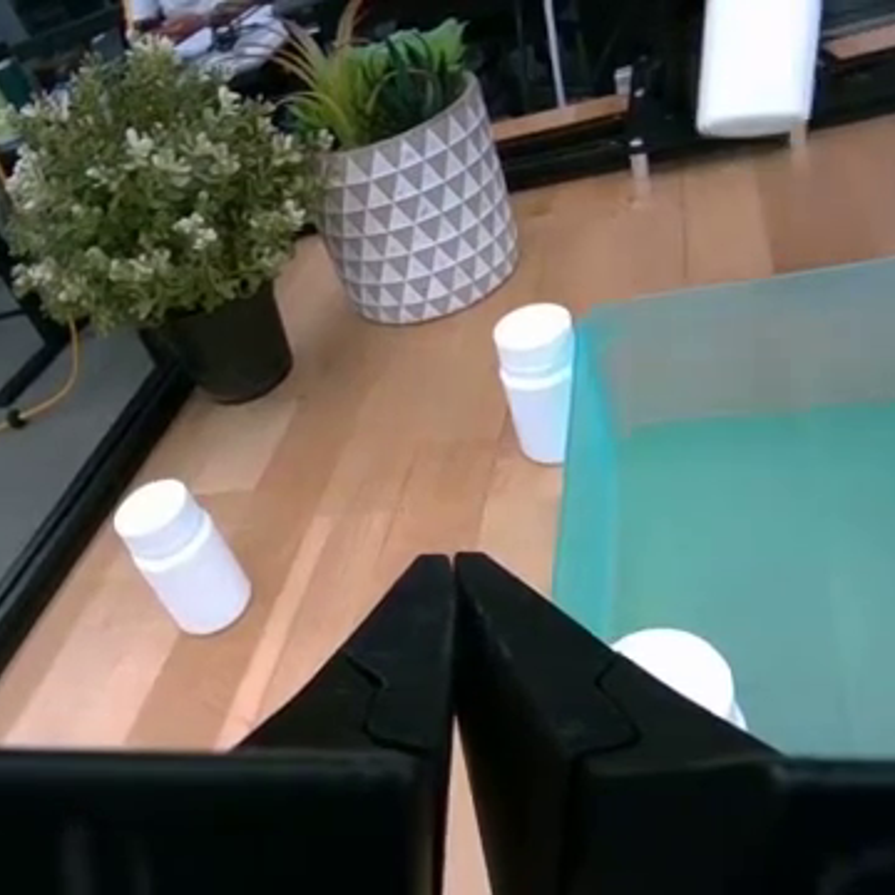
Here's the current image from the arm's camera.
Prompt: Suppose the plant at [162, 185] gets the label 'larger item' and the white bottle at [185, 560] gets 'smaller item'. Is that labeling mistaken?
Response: No.

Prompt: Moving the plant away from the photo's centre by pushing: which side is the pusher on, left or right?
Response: Right.

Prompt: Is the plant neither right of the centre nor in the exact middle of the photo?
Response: Yes.

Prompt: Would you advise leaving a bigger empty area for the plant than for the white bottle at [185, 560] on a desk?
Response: Yes.

